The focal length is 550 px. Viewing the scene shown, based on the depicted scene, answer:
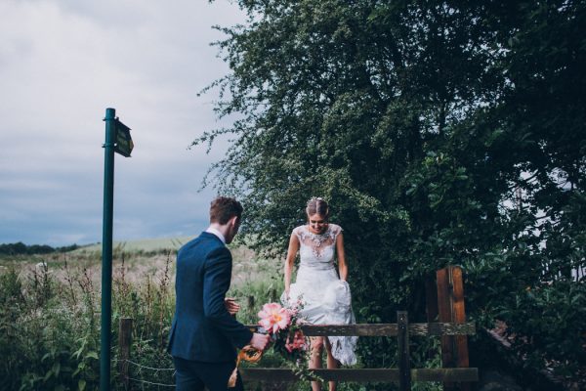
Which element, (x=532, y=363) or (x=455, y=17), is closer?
(x=532, y=363)

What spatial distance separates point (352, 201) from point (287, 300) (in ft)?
8.30

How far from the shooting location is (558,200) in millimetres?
7805

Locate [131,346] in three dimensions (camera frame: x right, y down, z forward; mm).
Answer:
(-2167, 2023, 7426)

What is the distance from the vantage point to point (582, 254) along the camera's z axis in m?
6.62

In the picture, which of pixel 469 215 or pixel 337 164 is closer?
pixel 469 215

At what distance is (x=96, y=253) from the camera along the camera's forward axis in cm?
1934

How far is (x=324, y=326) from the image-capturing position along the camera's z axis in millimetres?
5594

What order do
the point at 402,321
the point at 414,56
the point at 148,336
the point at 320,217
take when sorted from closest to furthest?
the point at 402,321 → the point at 320,217 → the point at 148,336 → the point at 414,56

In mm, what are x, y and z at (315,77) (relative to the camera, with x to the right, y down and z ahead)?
(405, -2075, 9766)

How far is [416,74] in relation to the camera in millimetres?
9094

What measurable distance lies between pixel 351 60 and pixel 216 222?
646 cm

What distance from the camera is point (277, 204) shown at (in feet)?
29.2

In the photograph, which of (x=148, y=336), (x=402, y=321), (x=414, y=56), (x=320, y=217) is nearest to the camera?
(x=402, y=321)

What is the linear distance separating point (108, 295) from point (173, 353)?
1563mm

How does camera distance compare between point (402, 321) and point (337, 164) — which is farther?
point (337, 164)

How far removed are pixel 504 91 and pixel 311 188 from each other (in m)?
3.35

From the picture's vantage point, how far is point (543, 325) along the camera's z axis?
654 cm

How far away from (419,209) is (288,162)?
222 centimetres

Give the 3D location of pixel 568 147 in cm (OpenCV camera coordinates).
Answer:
(379, -66, 761)

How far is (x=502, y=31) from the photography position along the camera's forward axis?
811cm

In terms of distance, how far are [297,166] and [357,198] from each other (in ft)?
3.64

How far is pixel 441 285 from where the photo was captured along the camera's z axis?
23.8 feet
